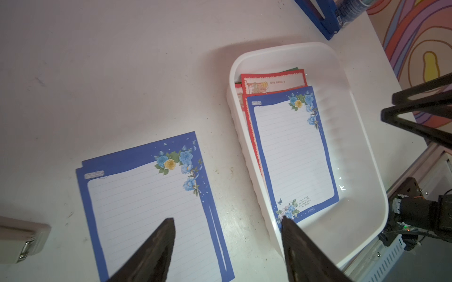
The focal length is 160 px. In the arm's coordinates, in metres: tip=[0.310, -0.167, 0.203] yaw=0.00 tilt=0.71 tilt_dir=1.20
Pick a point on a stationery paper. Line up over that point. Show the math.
Stationery paper: at (143, 184)
Going straight down, the gripper lands at: (195, 190)
Gap right in the image ≈ -0.079 m
Gap up in the image ≈ 0.011 m
Image right, in the arm's axes = (cos(yaw), sin(yaw)) = (cos(0.00), sin(0.00)) = (1.000, 0.000)
Image up, in the arm's axes = (-sin(yaw), cos(yaw)) = (0.000, 1.000)
Move = gap right × image right + gap up × image up = -0.079 × (1.000, 0.000) + 0.011 × (0.000, 1.000) = (-0.079, 0.011) m
New position = tip + move = (0.310, -0.167) + (-0.079, 0.011) = (0.231, -0.156) m
Length of the move = √((-0.079)² + 0.011²) = 0.080 m
Lined up already (within 0.02 m)? 0.080 ≥ 0.02, so no
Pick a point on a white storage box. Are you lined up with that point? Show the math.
White storage box: at (344, 226)
Going straight down, the gripper lands at: (195, 190)
Gap right in the image ≈ 0.281 m
Gap up in the image ≈ -0.071 m
Image right, in the arm's axes = (cos(yaw), sin(yaw)) = (cos(0.00), sin(0.00)) = (1.000, 0.000)
Image up, in the arm's axes = (-sin(yaw), cos(yaw)) = (0.000, 1.000)
Move = gap right × image right + gap up × image up = 0.281 × (1.000, 0.000) + (-0.071) × (0.000, 1.000) = (0.281, -0.071) m
New position = tip + move = (0.310, -0.167) + (0.281, -0.071) = (0.591, -0.238) m
Length of the move = √(0.281² + (-0.071)²) = 0.290 m
Lined up (within 0.02 m)? 0.290 ≥ 0.02, so no
